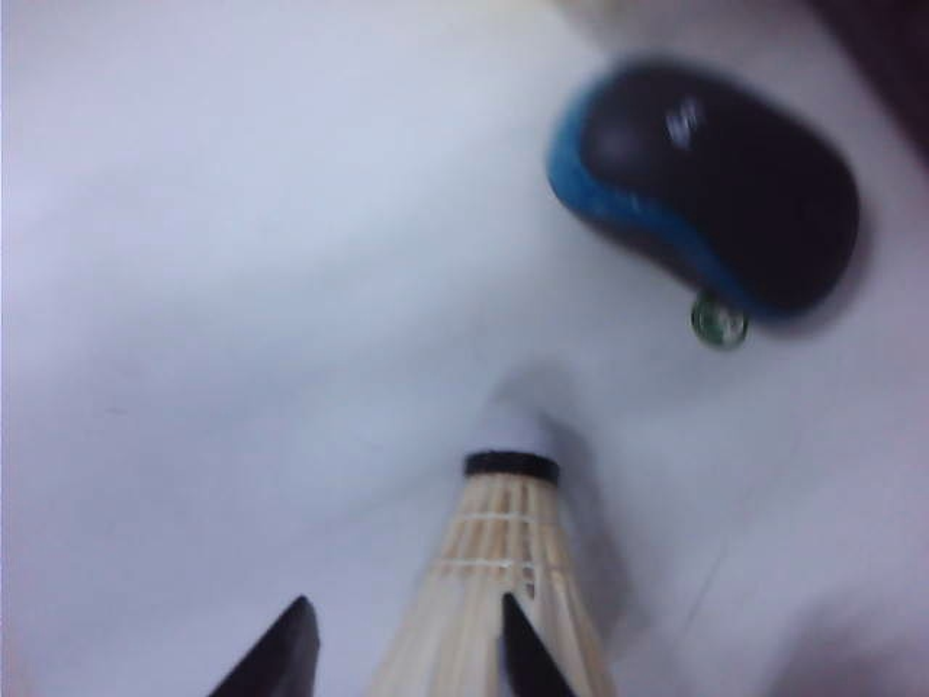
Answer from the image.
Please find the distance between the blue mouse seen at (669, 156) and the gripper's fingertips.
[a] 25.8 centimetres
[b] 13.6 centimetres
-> b
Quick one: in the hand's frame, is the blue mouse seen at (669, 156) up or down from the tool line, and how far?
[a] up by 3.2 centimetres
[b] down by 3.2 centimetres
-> a
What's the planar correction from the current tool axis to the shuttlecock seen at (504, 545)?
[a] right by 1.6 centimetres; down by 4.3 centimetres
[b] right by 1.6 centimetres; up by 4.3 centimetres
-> a
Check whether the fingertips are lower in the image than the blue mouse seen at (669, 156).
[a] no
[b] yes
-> b
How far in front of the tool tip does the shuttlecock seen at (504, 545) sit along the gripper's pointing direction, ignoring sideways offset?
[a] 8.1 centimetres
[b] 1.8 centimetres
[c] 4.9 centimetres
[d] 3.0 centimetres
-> c
